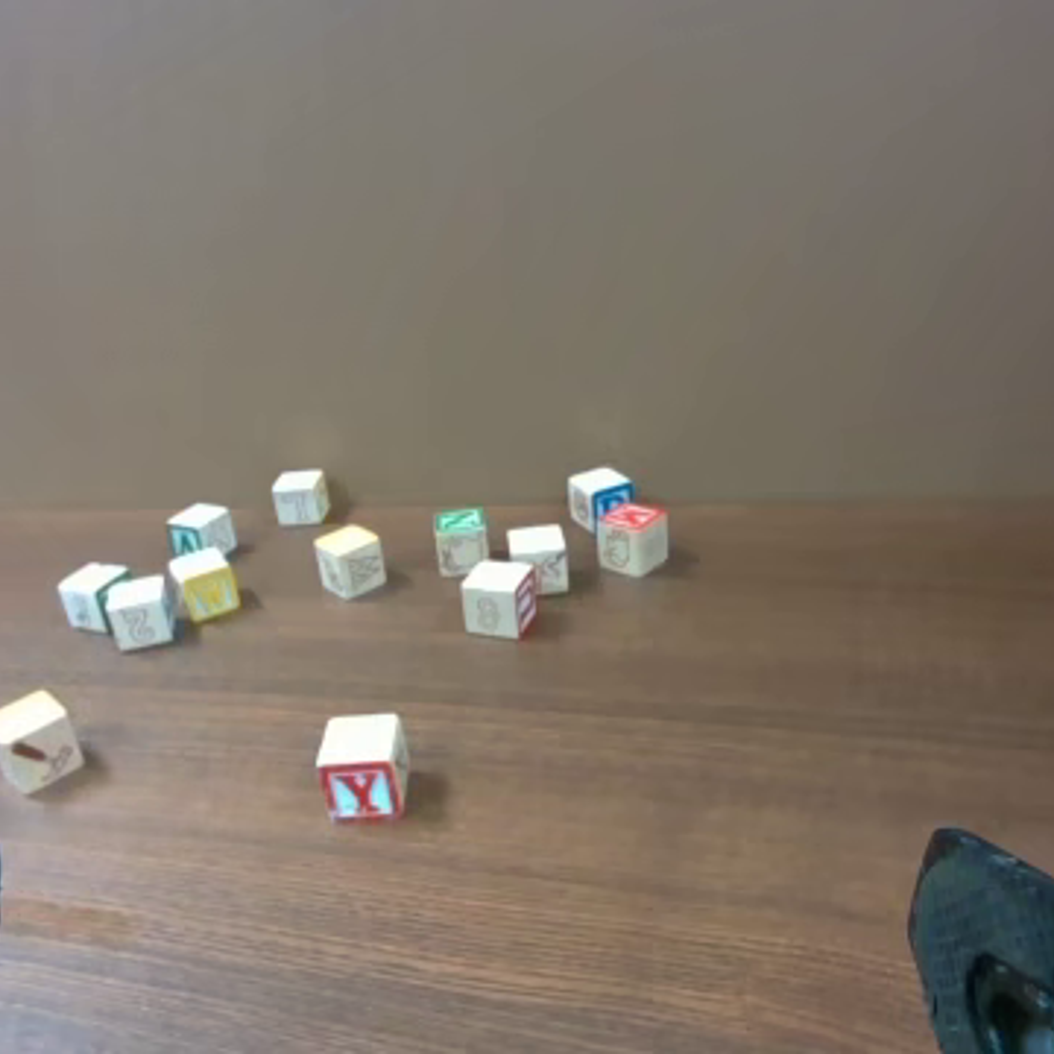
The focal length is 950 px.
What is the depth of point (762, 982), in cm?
29.5
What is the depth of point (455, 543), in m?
0.563
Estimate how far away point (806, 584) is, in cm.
51.3
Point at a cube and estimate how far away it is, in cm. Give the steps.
Position in the image: (364, 742)
Endpoints: (363, 715), (363, 821)
Size in pixels = 821 - 715 = 106 px
Physical size: about 4.2 cm
Distance from the camera = focal length * physical size / size in pixels = 950 * 4.2 / 106 = 37.6 cm
